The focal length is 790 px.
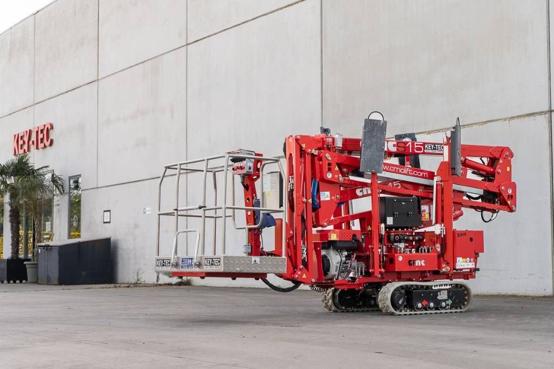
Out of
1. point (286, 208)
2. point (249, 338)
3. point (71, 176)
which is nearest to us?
point (249, 338)

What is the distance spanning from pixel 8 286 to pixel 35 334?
1997cm

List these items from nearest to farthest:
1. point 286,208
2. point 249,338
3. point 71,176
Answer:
point 249,338 → point 286,208 → point 71,176

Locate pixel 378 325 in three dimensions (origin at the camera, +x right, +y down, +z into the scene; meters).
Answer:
(1.45, 2.02, 11.30)

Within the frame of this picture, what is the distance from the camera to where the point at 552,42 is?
1697cm

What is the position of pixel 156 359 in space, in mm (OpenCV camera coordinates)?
(-1189, 1731, 7812)

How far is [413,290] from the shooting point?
517 inches

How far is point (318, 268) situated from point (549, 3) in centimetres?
842

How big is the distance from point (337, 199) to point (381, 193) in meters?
0.87

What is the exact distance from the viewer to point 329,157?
13125 mm

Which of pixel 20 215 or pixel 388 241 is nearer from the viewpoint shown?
pixel 388 241

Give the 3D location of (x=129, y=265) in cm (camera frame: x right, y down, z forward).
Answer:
(-559, 308, 3000)

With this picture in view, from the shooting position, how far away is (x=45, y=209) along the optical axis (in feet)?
118

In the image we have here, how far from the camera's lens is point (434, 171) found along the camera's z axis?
14047mm

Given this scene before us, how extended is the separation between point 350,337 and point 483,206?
558cm

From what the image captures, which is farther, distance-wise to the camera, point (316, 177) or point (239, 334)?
point (316, 177)

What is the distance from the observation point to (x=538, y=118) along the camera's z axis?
56.3 feet

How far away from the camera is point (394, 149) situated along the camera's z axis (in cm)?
1374

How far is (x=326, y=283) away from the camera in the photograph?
1309 cm

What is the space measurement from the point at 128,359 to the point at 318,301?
989 centimetres

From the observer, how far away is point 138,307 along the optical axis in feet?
53.9

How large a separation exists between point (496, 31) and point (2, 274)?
22639mm

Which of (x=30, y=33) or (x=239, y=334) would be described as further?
(x=30, y=33)
